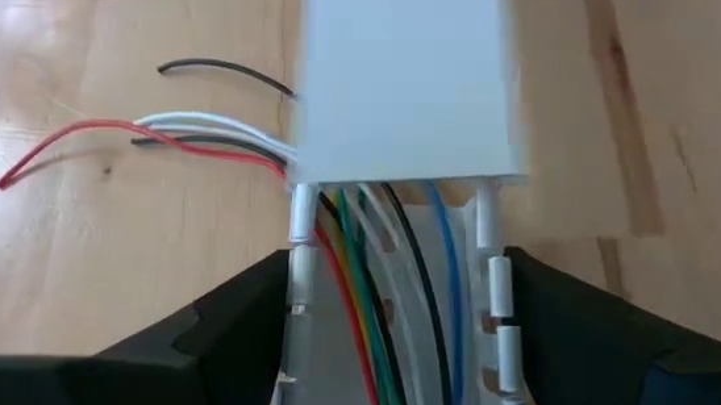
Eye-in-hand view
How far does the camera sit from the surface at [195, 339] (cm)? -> Approximately 6.2 cm.
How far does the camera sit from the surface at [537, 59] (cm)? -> Approximately 15.3 cm.
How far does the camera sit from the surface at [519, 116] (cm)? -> Approximately 14.8 cm.
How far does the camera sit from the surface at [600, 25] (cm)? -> Approximately 15.3 cm.
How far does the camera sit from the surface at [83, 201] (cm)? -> Approximately 16.5 cm.
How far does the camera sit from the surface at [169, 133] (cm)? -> Approximately 16.8 cm.
